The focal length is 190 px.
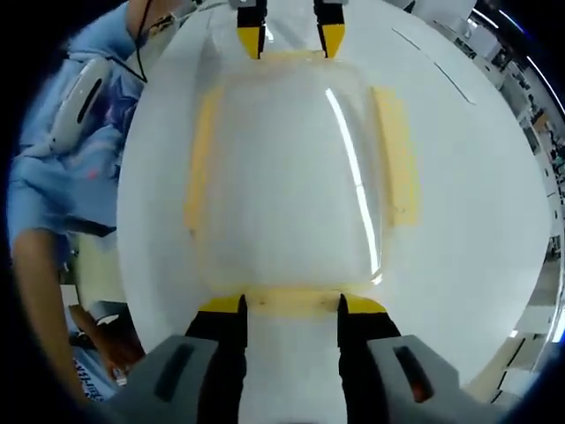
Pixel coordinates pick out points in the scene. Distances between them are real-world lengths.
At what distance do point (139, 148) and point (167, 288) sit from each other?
6.29 inches

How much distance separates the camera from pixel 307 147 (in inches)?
5.75

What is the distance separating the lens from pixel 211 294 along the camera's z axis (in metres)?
0.130

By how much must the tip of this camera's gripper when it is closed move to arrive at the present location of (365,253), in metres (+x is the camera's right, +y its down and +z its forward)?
(0.045, -0.025, 0.007)

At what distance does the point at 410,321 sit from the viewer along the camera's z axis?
0.127 meters

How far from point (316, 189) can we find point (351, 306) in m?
0.088

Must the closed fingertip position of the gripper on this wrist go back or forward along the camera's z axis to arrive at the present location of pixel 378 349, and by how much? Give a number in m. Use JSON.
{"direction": "back", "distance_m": 0.077}

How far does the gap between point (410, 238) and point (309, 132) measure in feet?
0.414

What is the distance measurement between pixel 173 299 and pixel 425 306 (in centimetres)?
23.3

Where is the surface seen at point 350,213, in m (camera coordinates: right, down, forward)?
(0.044, -0.002, 0.139)

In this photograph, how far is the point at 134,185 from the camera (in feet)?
0.475

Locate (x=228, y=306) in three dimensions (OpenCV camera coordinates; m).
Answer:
(-0.036, 0.050, 0.089)

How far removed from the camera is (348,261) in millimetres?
134

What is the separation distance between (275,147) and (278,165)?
0.054 ft

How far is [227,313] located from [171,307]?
0.094 m

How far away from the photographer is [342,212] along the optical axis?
139mm

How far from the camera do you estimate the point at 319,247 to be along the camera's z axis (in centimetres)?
13.6

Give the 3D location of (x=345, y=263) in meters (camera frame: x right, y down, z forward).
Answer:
(0.040, 0.037, 0.134)

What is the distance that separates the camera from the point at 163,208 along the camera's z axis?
0.464 feet

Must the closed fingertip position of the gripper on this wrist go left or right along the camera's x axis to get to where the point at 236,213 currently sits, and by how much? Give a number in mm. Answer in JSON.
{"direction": "left", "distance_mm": 56}

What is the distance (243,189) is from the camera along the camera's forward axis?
142 millimetres

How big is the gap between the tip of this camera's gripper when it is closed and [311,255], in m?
0.027

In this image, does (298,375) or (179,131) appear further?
(179,131)
